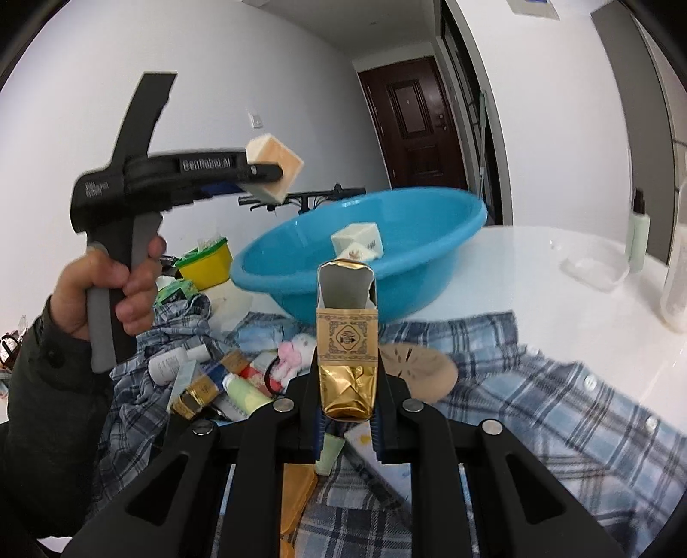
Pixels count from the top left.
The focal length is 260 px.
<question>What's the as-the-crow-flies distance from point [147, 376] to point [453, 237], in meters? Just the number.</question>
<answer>0.406</answer>
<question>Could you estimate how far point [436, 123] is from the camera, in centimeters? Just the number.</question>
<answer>320.6</answer>
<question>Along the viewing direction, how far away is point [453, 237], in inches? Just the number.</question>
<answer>8.2</answer>
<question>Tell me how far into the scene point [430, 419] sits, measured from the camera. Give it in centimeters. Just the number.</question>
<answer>6.8</answer>
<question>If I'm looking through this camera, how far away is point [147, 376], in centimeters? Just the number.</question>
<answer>27.6</answer>
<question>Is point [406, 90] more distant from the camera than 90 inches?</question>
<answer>yes</answer>
